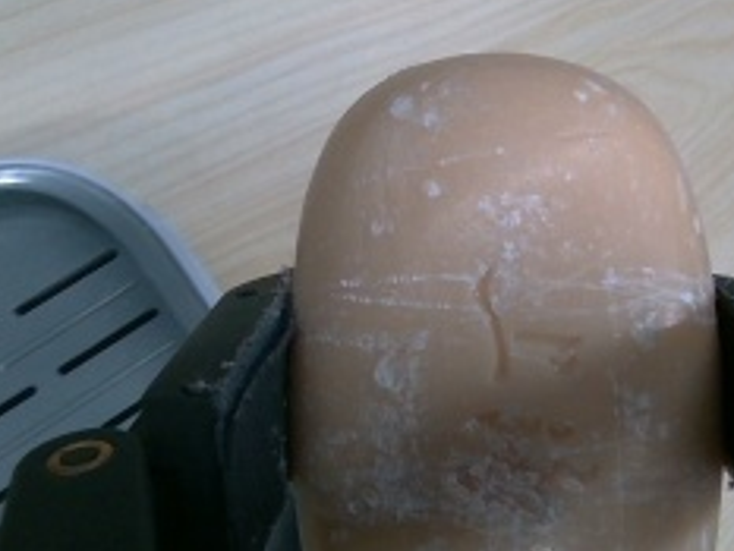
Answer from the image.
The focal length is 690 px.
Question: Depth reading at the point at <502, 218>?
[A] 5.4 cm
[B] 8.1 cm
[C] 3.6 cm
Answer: B

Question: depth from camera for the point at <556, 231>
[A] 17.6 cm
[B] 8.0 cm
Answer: B

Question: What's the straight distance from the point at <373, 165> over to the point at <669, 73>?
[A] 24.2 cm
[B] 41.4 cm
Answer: A

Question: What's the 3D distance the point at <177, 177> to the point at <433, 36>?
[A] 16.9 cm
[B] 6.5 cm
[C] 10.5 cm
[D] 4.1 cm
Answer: C

